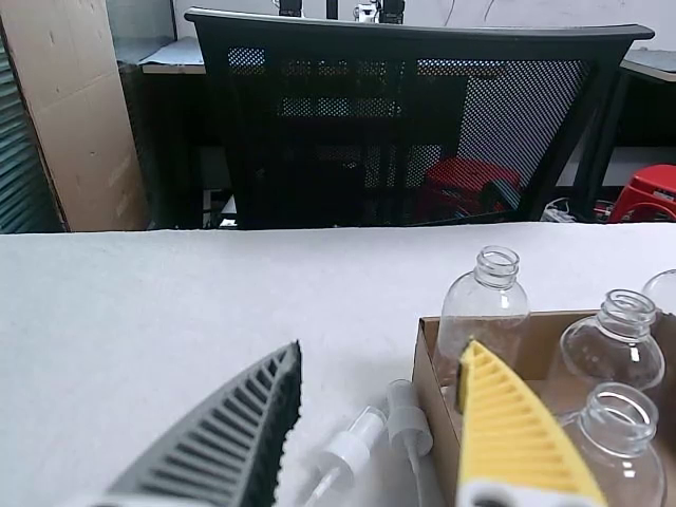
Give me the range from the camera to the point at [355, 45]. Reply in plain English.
It's about 63.3cm away.

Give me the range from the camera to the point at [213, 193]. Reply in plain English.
It's about 222.0cm away.

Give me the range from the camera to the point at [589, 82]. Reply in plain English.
It's about 67.3cm away.

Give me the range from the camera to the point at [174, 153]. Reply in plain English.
It's about 209.4cm away.

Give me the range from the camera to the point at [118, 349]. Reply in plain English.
It's about 39.9cm away.

